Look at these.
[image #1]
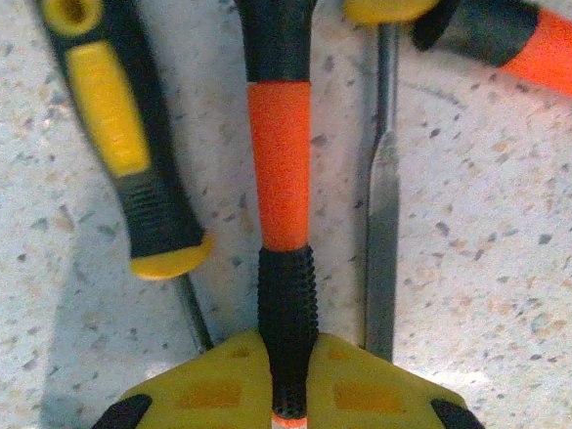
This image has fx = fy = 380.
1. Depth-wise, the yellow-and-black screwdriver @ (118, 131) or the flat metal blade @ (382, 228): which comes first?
the yellow-and-black screwdriver
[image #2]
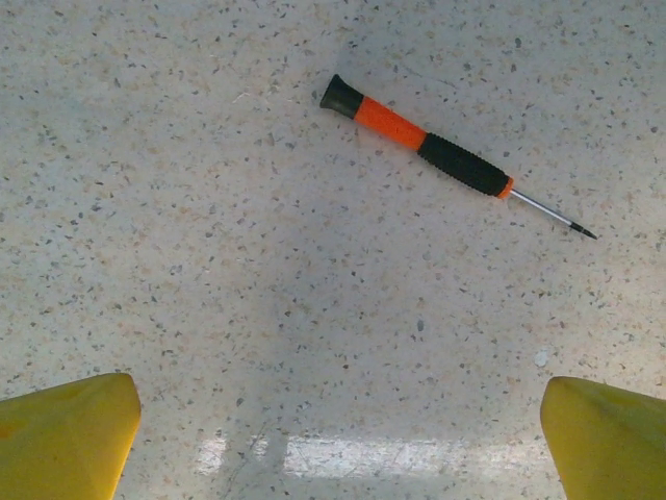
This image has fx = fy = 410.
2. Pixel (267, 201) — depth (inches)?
7.4in
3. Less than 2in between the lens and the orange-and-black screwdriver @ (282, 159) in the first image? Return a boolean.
false
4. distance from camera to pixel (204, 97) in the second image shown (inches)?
7.3in
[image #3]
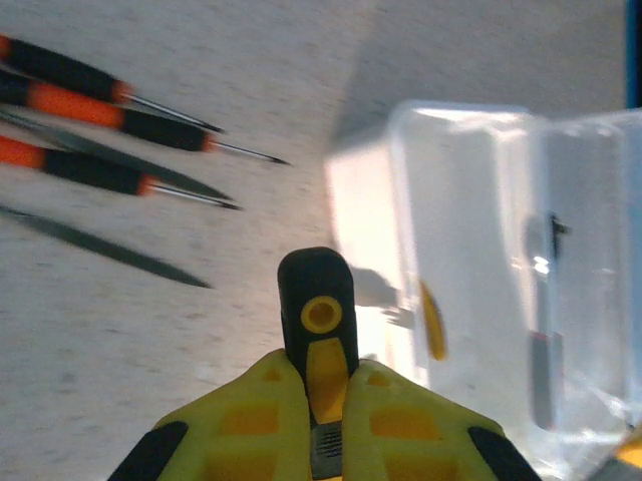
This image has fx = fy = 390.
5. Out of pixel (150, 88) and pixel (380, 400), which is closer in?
pixel (380, 400)
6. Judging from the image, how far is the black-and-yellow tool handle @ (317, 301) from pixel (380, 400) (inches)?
0.9in
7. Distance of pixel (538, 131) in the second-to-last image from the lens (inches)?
7.6in
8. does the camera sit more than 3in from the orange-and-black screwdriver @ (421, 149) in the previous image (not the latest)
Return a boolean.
true
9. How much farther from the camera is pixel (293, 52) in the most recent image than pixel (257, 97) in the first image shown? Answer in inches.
7.0in
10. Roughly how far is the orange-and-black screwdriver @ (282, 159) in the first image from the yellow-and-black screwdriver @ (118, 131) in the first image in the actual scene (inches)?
1.2in
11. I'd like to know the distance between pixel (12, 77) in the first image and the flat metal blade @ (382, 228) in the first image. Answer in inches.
3.3in
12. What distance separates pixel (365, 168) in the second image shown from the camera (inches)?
7.5in
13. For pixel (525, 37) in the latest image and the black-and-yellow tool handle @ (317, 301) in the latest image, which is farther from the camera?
pixel (525, 37) in the latest image
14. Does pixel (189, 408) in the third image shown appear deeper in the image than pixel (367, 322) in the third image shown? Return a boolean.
false
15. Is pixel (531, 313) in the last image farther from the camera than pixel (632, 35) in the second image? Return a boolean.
true
